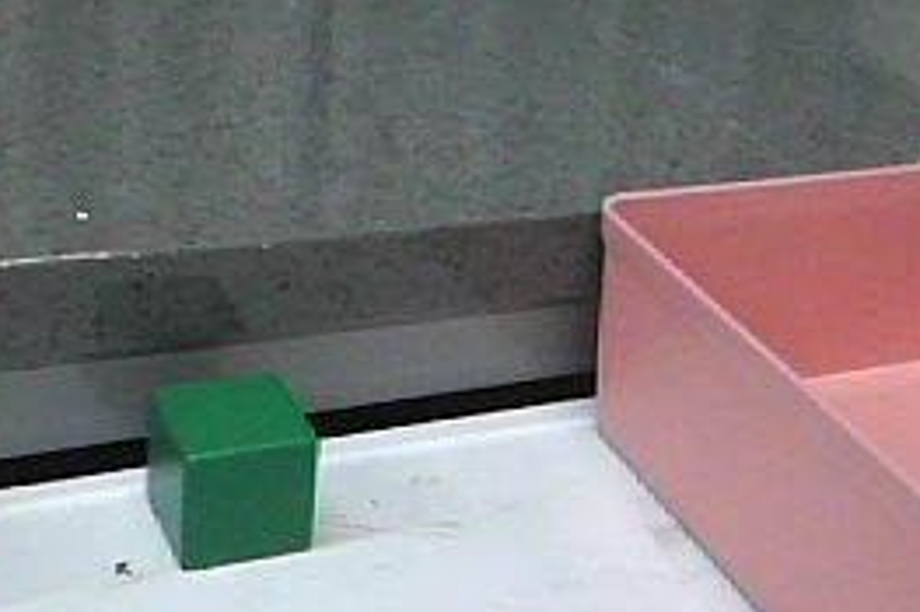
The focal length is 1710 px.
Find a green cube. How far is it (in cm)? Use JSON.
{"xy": [229, 442], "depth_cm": 58.9}
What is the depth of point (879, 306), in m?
0.766
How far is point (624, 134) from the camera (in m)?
0.757
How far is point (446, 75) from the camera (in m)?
0.793
